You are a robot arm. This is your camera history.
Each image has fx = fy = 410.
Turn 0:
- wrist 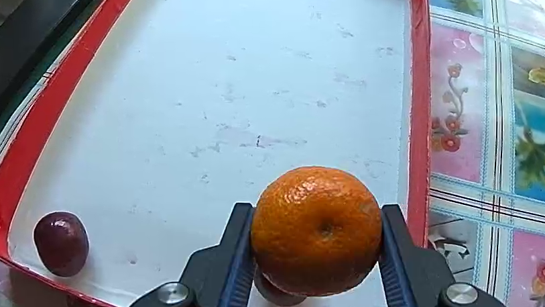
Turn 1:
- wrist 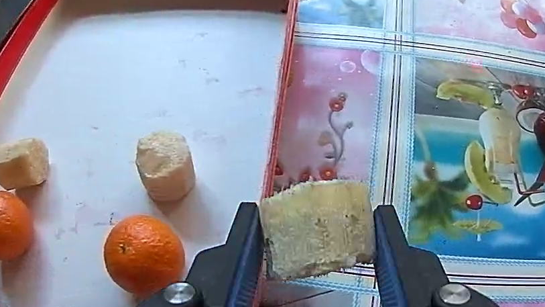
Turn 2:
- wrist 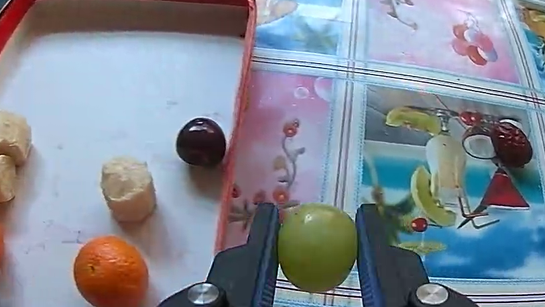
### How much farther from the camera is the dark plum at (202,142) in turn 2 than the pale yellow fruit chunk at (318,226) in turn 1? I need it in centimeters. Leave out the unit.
11.2

